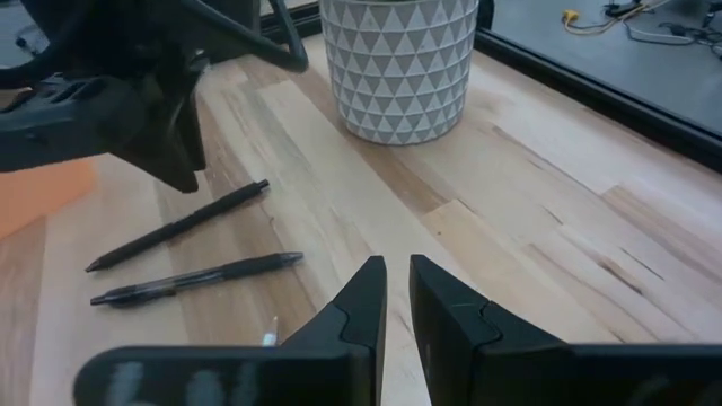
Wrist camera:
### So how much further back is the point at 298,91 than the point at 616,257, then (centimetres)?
approximately 18.5 cm

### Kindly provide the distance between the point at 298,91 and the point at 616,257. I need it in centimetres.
approximately 35.0 cm

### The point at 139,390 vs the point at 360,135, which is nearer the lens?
the point at 139,390

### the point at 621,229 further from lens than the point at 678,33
no

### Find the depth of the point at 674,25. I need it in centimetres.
approximately 239.9 cm

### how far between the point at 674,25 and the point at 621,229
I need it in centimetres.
approximately 308.7 cm

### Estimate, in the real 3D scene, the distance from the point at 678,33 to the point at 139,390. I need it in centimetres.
approximately 325.1 cm

